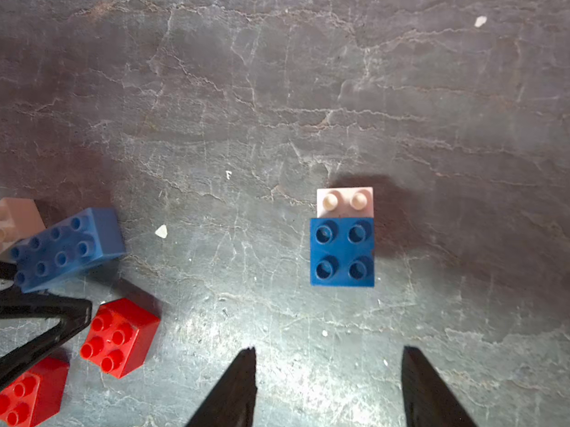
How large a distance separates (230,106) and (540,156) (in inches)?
7.67

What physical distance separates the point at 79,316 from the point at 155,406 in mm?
74

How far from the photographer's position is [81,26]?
0.827 feet

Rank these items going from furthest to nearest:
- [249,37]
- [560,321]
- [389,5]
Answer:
1. [249,37]
2. [389,5]
3. [560,321]

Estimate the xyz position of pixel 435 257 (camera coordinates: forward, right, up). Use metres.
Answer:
(0.174, 0.090, -0.024)

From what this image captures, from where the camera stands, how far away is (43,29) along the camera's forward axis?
263mm

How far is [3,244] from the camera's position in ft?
0.779

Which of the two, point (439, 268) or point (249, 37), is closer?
point (439, 268)

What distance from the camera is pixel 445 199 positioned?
0.567 ft

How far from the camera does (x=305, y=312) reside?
19.5 centimetres

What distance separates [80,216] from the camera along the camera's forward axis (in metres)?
0.218

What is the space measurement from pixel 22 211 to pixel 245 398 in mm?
238

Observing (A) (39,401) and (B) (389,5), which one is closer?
(B) (389,5)

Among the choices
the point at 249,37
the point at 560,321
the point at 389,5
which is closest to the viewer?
the point at 560,321

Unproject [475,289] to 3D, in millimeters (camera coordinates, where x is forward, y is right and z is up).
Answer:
(167, 110, -41)

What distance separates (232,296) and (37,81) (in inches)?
8.71

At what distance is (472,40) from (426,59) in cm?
2.9

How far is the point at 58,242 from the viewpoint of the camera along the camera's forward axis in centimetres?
22.4

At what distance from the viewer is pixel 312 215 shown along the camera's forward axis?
19.6cm

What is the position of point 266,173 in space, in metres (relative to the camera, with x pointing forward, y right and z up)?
(0.205, -0.010, 0.025)

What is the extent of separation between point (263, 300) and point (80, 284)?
0.136 metres

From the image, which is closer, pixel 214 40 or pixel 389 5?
pixel 389 5

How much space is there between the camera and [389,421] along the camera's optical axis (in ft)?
0.588
